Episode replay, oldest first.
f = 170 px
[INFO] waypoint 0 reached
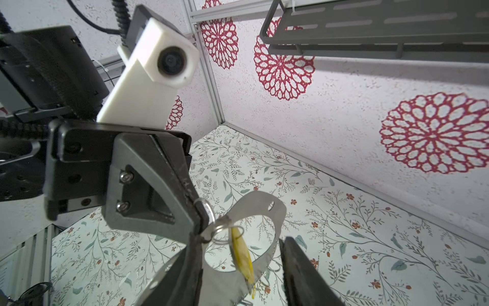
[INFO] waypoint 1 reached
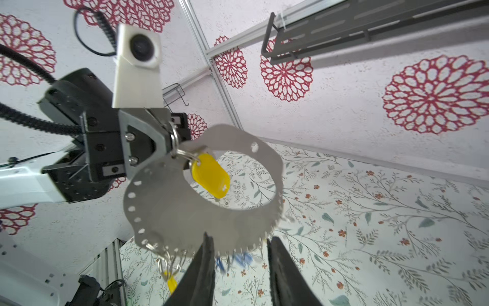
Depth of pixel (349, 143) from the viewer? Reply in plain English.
573 millimeters or so.
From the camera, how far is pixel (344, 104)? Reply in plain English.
The camera is 513 millimeters from pixel (344, 104).
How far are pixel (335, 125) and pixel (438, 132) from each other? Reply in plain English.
Best guess: 230 millimeters.
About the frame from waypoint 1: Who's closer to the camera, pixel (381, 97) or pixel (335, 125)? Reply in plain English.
That's pixel (381, 97).
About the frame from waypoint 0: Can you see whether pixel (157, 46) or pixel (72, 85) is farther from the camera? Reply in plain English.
That would be pixel (72, 85).
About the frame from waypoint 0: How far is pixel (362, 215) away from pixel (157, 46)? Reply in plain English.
I get 506 millimeters.
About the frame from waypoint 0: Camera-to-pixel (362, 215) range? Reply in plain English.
Somewhere near 414 millimeters.
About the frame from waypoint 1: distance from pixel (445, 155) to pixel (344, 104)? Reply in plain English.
roughly 254 millimeters
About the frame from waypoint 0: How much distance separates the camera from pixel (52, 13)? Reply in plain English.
Roughly 437 millimeters from the viewpoint.
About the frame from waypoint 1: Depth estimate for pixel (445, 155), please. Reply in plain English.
I'd estimate 412 millimeters.
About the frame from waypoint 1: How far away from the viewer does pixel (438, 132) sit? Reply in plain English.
Approximately 398 millimeters.
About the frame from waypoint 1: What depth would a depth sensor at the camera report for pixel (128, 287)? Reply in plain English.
Somewhere near 507 millimeters.
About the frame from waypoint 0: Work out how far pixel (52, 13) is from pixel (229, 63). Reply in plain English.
My estimate is 489 millimeters.
